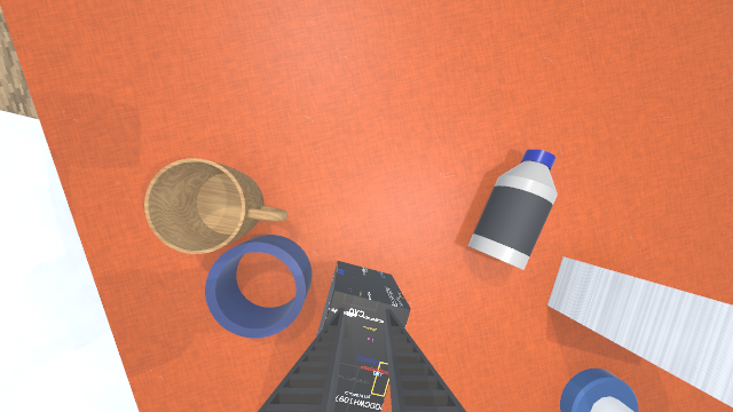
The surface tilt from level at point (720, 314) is 90 degrees.
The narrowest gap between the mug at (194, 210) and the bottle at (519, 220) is 199 mm.
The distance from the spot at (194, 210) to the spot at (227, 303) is 107 mm.
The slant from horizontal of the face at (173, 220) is 87 degrees.
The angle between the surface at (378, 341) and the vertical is 90 degrees.
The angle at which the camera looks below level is 85 degrees.
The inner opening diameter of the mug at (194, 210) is 77 mm.
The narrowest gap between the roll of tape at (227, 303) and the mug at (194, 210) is 4 mm.
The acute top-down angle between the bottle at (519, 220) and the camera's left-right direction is 66 degrees.
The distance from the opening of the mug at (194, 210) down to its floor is 66 mm.
